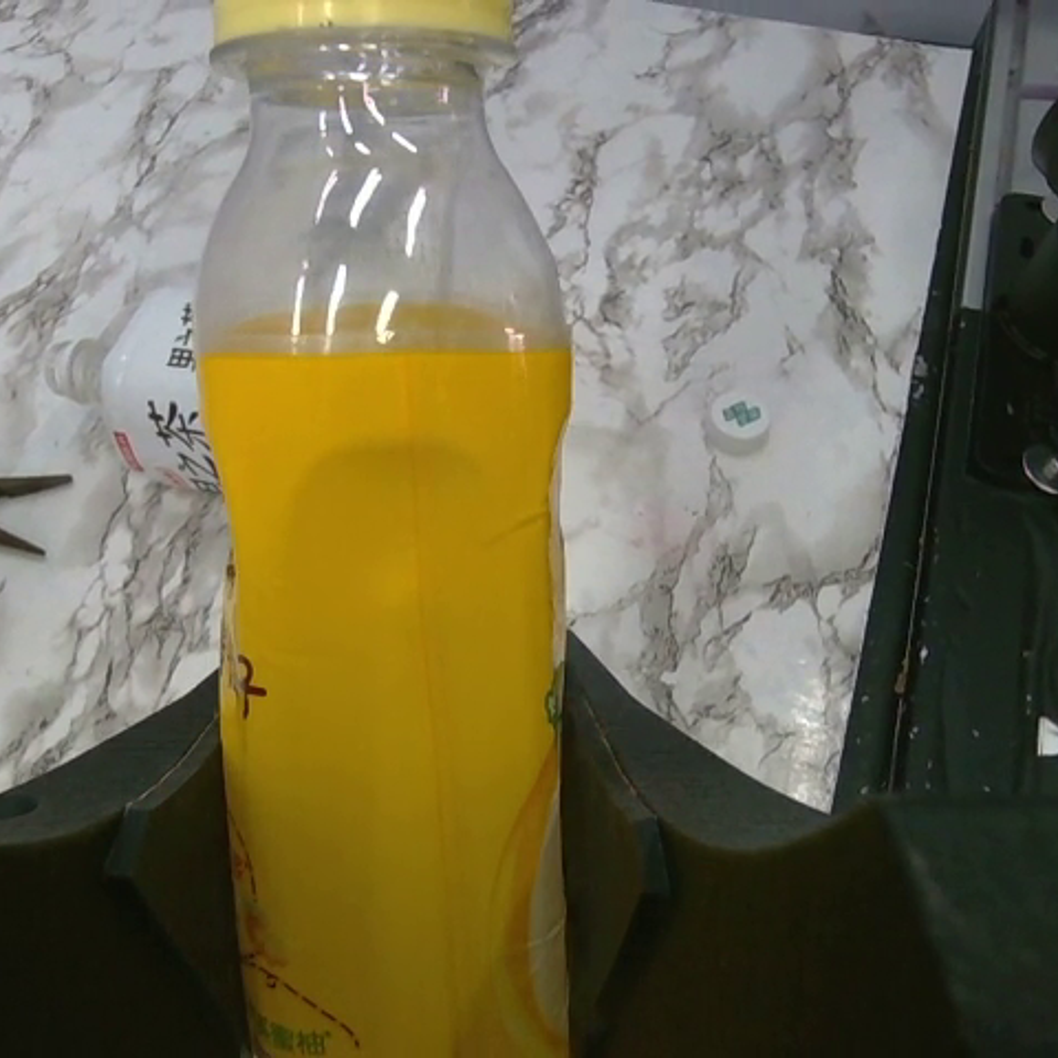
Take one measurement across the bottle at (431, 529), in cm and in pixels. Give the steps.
Physical size ≈ 3.4 cm
Endpoints: (232, 529), (558, 529)
Apparent size = 558 − 232 = 326 px
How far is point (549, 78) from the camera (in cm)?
57.7
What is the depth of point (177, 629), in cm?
39.0
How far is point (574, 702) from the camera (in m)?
0.10
